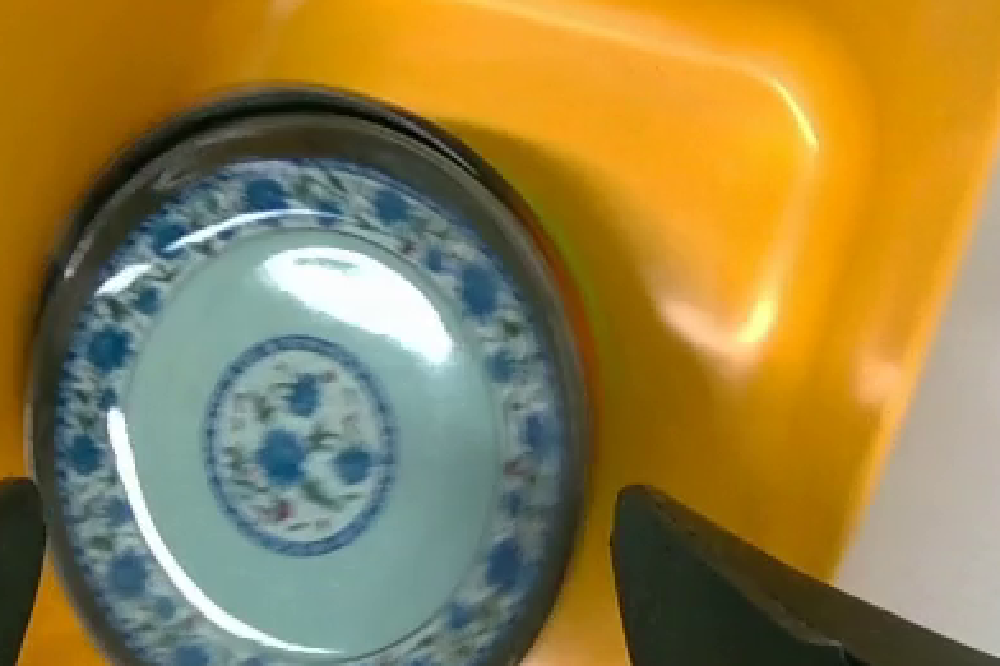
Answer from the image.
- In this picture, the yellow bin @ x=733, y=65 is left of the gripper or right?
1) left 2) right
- 2) right
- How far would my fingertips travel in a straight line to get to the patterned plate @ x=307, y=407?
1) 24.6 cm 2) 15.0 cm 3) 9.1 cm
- 3) 9.1 cm
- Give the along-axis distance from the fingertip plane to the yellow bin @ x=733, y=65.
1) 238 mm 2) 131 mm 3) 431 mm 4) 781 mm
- 2) 131 mm
